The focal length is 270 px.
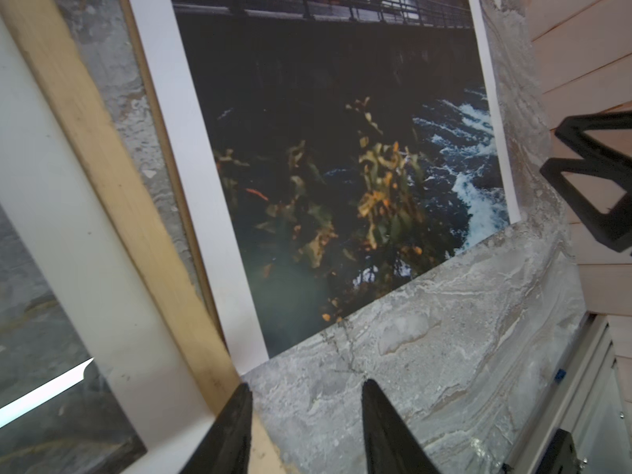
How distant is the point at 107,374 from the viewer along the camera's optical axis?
0.098m

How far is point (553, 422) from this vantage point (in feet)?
0.989

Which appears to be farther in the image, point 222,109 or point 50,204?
point 222,109

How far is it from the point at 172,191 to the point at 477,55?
0.984ft

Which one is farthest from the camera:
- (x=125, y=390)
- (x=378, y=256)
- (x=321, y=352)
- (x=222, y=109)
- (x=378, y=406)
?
(x=378, y=256)

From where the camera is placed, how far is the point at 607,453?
0.377m

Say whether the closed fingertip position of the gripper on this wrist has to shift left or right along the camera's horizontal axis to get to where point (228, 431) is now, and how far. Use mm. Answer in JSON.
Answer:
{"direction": "left", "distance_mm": 19}

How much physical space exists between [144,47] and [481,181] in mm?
268

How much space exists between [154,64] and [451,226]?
0.721 feet

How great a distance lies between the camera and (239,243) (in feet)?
0.419

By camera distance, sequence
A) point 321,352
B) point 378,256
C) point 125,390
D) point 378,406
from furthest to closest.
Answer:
point 378,256
point 321,352
point 125,390
point 378,406

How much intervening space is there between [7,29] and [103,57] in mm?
26

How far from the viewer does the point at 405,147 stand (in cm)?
19.9

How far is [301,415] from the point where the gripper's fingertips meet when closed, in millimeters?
61

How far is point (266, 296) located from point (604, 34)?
0.504 meters

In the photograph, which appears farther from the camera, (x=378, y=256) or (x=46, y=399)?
(x=378, y=256)

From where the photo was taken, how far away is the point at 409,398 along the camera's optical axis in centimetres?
18.6

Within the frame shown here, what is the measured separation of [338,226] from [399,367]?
103 millimetres

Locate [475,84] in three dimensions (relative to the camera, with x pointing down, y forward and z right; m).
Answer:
(-0.133, 0.259, 0.149)

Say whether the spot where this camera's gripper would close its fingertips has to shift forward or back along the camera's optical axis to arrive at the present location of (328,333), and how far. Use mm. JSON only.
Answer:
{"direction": "forward", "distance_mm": 61}

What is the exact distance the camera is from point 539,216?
1.058 ft

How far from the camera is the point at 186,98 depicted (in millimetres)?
120

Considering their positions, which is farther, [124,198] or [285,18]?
[285,18]

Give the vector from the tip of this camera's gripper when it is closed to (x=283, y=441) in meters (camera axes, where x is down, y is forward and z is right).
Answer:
(0.046, 0.042, -0.013)

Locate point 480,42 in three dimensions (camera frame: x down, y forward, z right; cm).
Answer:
(-17.6, 27.0, 15.9)

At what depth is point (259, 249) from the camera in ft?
0.436

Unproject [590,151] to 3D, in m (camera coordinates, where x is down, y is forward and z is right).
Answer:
(-0.056, 0.196, 0.192)
